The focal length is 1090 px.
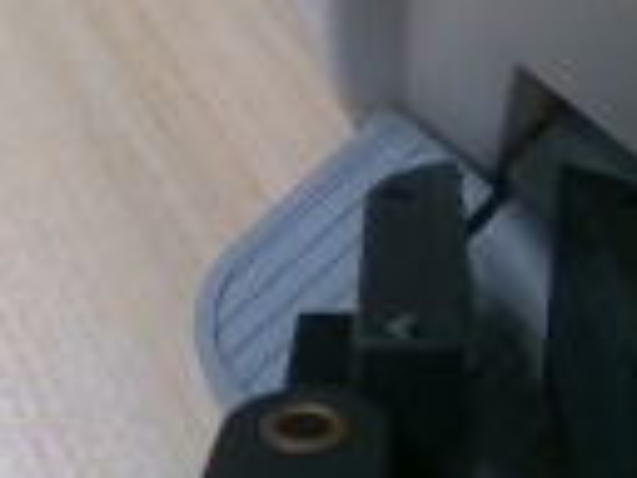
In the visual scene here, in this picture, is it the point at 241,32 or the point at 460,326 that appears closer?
the point at 460,326

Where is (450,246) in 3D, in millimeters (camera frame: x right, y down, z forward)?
(10, 0, 82)

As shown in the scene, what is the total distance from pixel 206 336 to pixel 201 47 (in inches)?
1.80

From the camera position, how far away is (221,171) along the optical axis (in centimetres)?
13.4

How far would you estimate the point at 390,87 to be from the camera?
109mm

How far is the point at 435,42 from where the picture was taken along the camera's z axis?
0.304ft

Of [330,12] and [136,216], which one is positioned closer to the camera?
[330,12]

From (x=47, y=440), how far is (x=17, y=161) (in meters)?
0.035

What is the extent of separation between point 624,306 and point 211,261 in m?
0.063

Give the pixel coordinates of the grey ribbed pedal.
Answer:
[301, 296]

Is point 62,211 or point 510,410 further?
point 62,211

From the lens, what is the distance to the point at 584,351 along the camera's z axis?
85mm

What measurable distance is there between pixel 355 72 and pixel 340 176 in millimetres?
11

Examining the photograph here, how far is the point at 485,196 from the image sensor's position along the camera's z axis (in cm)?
10.8

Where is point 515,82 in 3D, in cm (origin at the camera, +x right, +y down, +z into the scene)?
(1.6, -1.3, 8.9)

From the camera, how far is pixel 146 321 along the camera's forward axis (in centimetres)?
12.6

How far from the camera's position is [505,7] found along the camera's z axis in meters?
0.081

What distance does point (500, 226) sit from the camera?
4.16 inches
